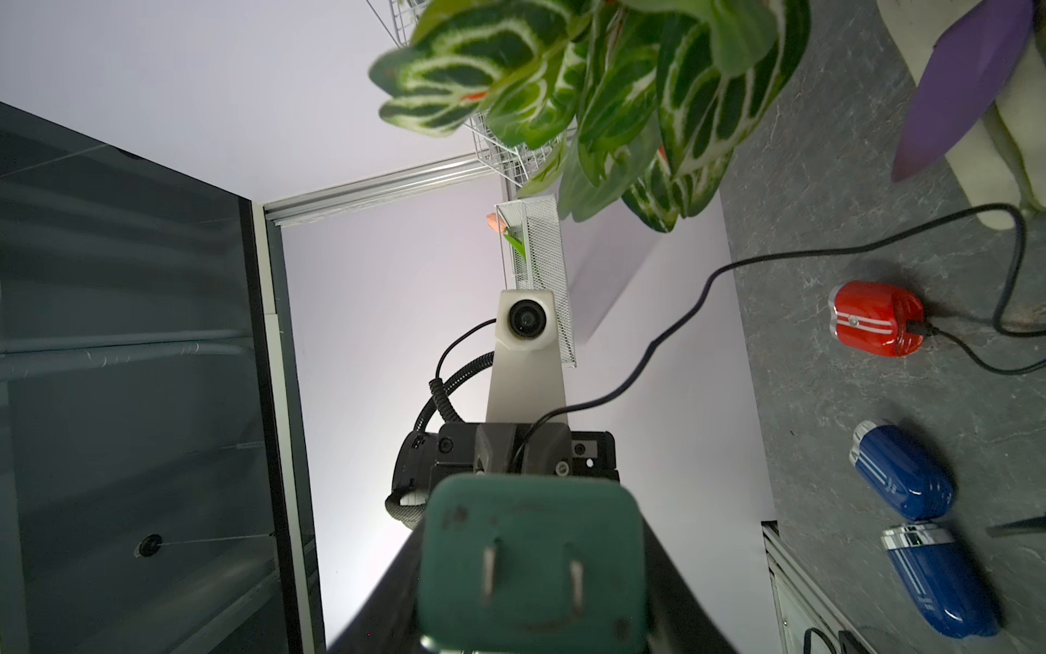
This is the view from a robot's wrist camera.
The blue shaver at (891, 461) has a width of 5 centimeters.
From the viewpoint of this photo, the blue shaver at (891, 461) is 30 centimeters away.
